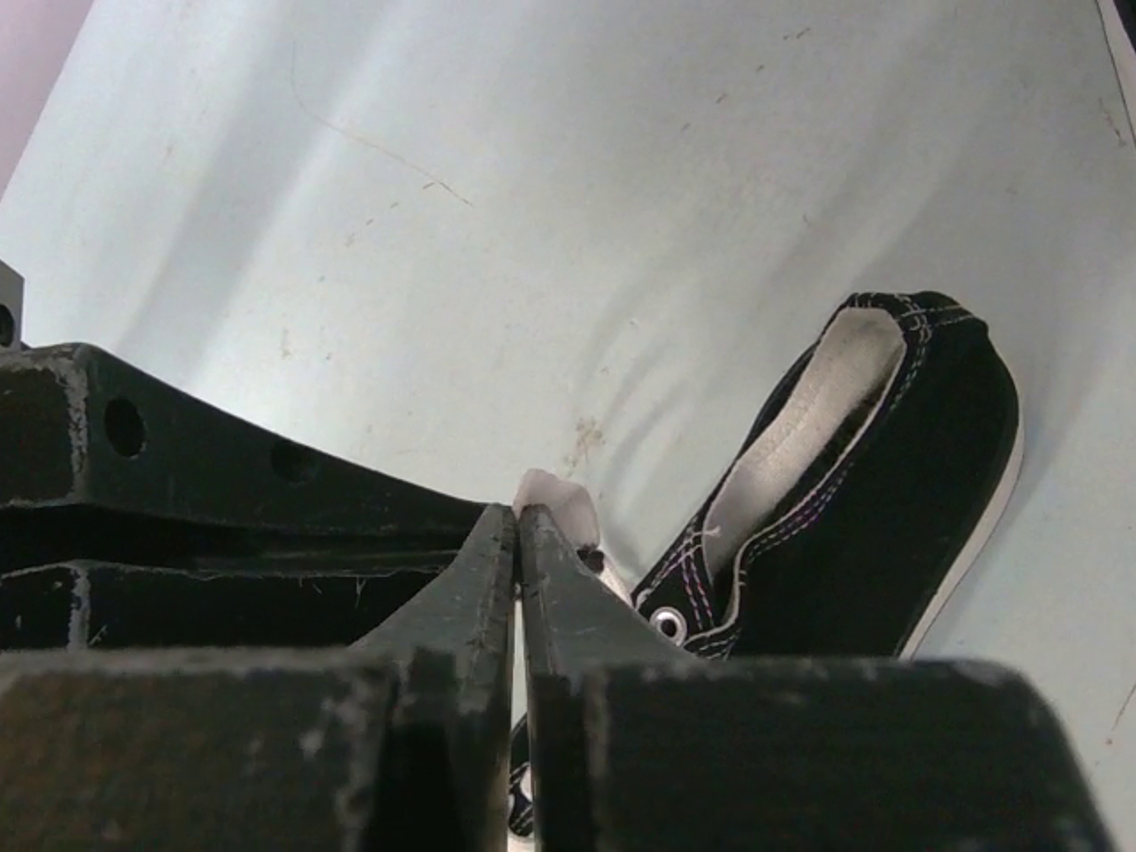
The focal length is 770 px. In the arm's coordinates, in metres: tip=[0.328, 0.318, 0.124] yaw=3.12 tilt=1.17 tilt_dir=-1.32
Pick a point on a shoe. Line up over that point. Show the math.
Shoe: at (819, 558)
Where the gripper would land: (713, 543)
Gap right in the picture: about 0.040 m
Gap up in the picture: about -0.007 m
Picture right, in the arm's axes = (cos(yaw), sin(yaw)) = (cos(3.12), sin(3.12)) = (-1.000, 0.022)
Picture up, in the arm's axes = (-sin(yaw), cos(yaw)) = (-0.022, -1.000)
Move = gap right * picture right + gap up * picture up = 0.040 * (-1.000, 0.022) + (-0.007) * (-0.022, -1.000) = (-0.040, 0.008) m
Target = tip + move = (0.328, 0.318) + (-0.040, 0.008) = (0.288, 0.326) m
Distance to move = sqrt((-0.040)^2 + 0.008^2) = 0.041 m
Lined up before moving (within 0.02 m)? 0.041 >= 0.02, so no
